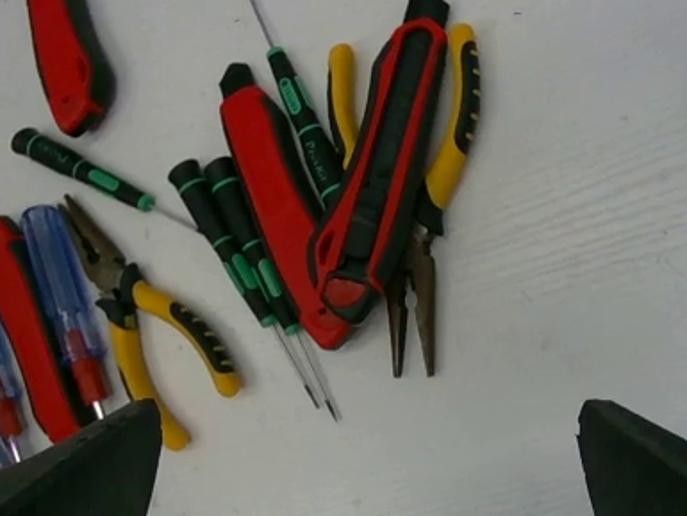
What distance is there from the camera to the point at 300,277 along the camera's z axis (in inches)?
13.27

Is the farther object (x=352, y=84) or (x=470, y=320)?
(x=352, y=84)

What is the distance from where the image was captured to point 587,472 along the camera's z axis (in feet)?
0.457

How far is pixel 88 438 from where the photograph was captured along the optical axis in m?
0.121

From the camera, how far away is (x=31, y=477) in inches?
4.00

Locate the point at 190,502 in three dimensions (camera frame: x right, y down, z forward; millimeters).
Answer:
(-83, 132, 373)

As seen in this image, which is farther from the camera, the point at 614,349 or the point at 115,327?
the point at 115,327

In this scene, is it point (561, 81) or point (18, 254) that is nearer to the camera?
point (561, 81)

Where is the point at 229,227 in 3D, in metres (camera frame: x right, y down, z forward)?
(-0.058, -0.015, 0.364)

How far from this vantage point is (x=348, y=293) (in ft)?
1.001

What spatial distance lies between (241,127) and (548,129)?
0.149 meters

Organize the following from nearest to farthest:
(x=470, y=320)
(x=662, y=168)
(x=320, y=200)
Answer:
(x=662, y=168) < (x=470, y=320) < (x=320, y=200)

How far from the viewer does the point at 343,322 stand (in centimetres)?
32.5

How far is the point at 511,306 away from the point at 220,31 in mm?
214

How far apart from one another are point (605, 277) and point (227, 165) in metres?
0.192

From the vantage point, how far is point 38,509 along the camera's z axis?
0.096m

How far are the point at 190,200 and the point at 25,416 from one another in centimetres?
17.4

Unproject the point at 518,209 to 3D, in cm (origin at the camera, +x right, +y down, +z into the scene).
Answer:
(8.0, -2.2, 31.9)

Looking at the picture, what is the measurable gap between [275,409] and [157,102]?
18.2 centimetres

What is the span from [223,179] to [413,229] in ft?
0.340

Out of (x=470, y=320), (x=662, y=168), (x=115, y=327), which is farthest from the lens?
(x=115, y=327)

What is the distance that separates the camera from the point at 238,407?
0.366 metres

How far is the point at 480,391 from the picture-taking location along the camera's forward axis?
0.318m
